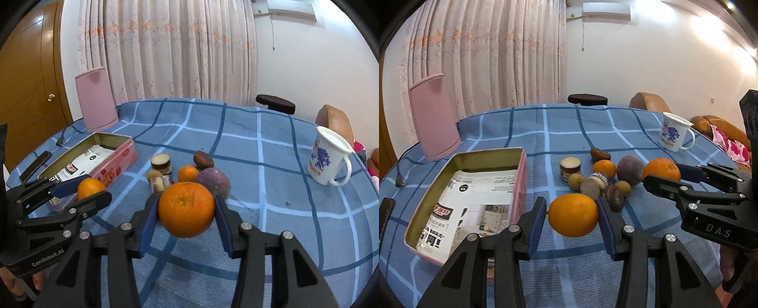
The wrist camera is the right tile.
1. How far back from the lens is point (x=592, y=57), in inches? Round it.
That's 80in.
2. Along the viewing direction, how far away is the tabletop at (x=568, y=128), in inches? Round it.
Close to 16in.
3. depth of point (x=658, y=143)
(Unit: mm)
389mm or so.
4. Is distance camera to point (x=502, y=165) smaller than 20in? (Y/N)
Y
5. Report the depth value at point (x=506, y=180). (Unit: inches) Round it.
It's 9in away.
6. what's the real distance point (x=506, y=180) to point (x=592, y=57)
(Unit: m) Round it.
The distance is about 2.63m.
